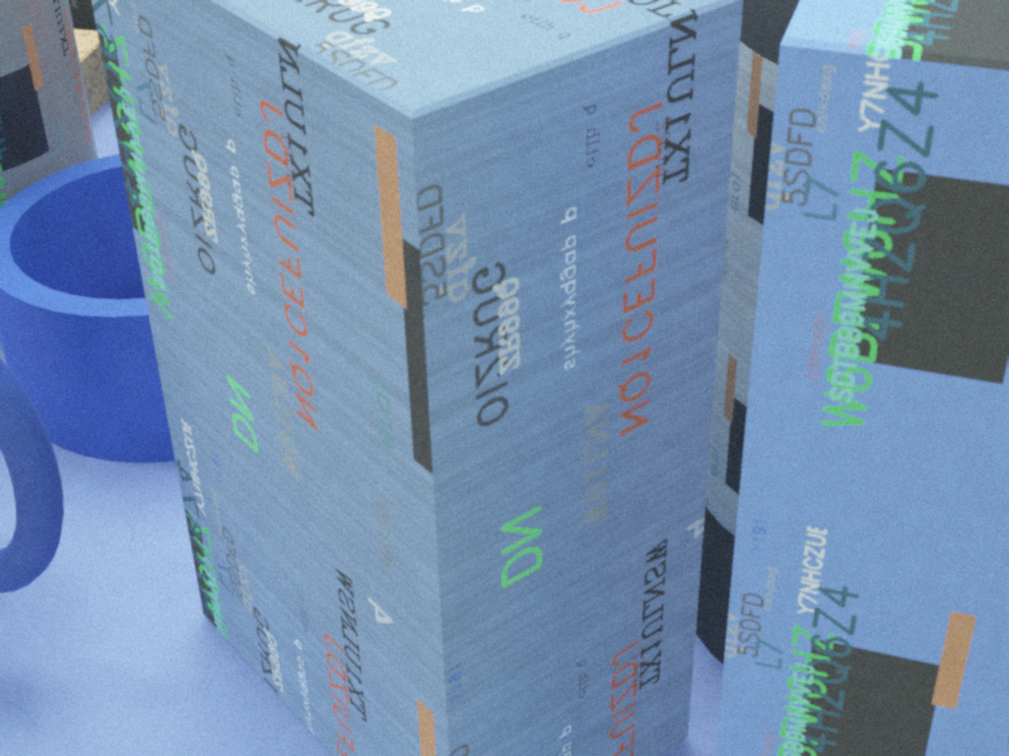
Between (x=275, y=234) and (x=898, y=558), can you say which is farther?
(x=275, y=234)

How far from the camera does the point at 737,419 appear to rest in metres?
0.323

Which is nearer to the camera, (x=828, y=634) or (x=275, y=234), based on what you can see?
(x=828, y=634)

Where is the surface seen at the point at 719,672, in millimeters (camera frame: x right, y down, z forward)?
(50, 68, 361)

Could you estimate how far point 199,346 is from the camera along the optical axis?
1.019 feet

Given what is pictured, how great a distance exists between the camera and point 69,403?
0.420 metres

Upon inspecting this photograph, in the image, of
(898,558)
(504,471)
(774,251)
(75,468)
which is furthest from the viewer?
(75,468)

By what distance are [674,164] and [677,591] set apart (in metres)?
0.099

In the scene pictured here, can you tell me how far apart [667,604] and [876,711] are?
7.2cm

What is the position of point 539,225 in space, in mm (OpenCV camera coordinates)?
(5, -23, 239)

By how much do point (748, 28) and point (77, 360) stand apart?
0.211 meters

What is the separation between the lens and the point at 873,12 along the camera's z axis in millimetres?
195

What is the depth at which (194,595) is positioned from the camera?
15.15 inches

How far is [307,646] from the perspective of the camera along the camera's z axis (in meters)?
0.327

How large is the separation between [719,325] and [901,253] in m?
0.119

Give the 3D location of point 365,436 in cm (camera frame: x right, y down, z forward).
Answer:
(-2.4, 1.0, 26.4)

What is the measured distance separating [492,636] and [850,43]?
0.440 ft

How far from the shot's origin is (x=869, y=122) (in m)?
0.191

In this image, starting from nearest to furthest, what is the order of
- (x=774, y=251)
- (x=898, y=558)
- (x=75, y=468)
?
(x=774, y=251)
(x=898, y=558)
(x=75, y=468)

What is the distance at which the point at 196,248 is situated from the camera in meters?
0.292

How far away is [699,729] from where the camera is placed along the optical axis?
0.347 metres

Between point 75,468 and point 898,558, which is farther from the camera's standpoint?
point 75,468
